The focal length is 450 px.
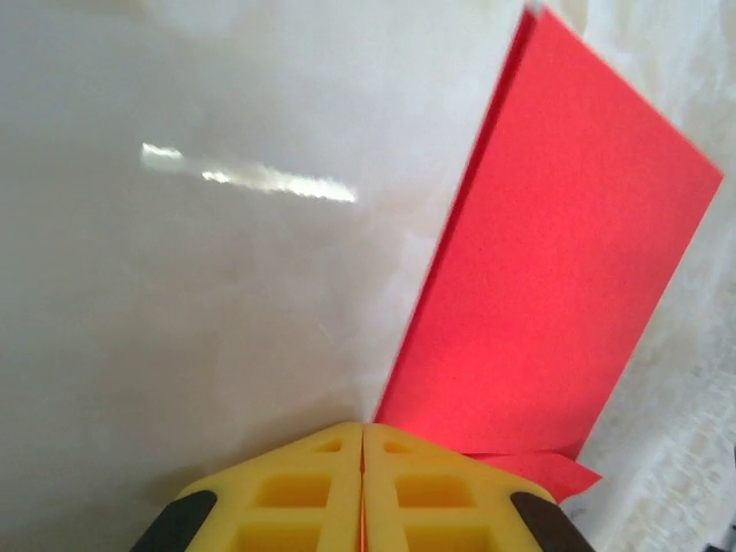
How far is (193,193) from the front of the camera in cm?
6.0

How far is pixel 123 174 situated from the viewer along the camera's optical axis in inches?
2.16

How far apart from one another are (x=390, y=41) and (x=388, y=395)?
0.219 ft

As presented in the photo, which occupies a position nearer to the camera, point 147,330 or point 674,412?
point 147,330

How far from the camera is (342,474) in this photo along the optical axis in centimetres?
6.9

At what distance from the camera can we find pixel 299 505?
0.239ft

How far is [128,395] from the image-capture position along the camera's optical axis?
0.210 feet

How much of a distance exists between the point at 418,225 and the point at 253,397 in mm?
43

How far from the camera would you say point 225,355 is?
0.233 ft

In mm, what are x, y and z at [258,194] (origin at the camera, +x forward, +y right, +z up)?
(65, -15, 12)

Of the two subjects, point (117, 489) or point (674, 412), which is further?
point (674, 412)

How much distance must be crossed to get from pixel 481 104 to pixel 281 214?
0.146ft

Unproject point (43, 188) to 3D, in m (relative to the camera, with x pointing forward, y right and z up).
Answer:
(0.051, -0.036, 0.010)

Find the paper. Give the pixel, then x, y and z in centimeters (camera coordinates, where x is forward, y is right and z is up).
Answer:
(564, 265), at (11.6, 5.2, 0.4)

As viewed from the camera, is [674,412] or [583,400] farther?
[674,412]

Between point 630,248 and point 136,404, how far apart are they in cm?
13.3

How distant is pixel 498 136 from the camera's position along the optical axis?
0.291 ft

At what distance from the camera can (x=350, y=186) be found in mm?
74
